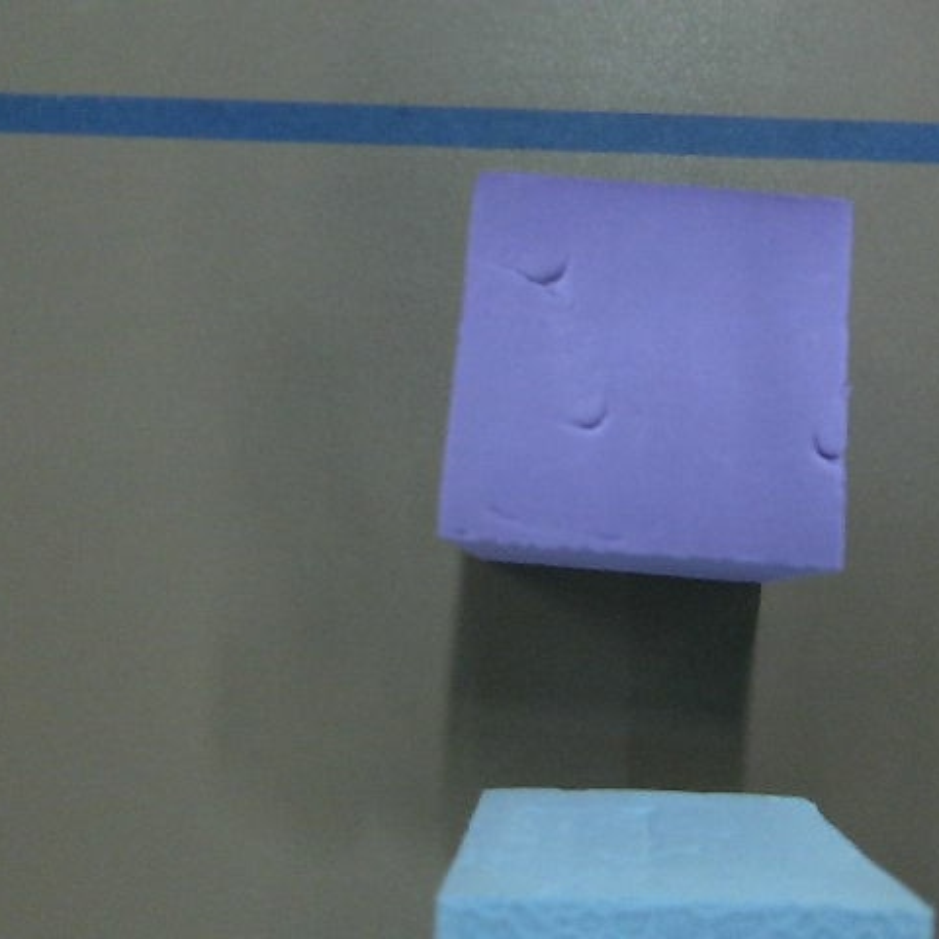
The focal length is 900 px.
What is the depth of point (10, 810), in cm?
18.8
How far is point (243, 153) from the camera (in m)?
0.21
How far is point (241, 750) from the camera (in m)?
0.19
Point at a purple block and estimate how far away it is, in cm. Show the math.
Position in the image: (648, 400)
Edges: (456, 362), (848, 394)
Apparent size = sqrt((848 - 456)^2 + (394 - 362)^2) = 393 px
Physical size: about 6.1 cm
Distance from the camera = focal length * physical size / apparent size = 900 * 6.1 / 393 = 14.0 cm
